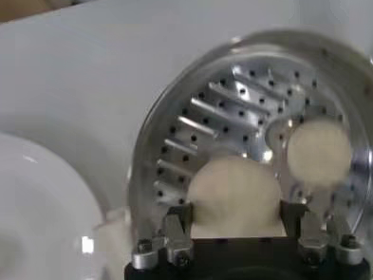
### The point at 224,18 vs the held baozi @ 232,195: is the first one farther from the camera?
yes

### The point at 29,275 vs the basket floor @ 209,124: is the first one farther from the camera?
yes

### The point at 341,254 vs the point at 250,81: is the first one farther from the camera?
no

### The point at 274,248 vs the point at 63,184: is the first one farther from the camera?
no

### how far away is the point at 38,112 from the camera in this shot
Roughly is fine.
47 cm

### For the log: distance between the basket floor @ 209,124 and the held baozi @ 232,195? Roughly is fine.
13 cm

### Checking: how far is the point at 29,275 from the point at 224,18? Roughly is fine.
48 cm

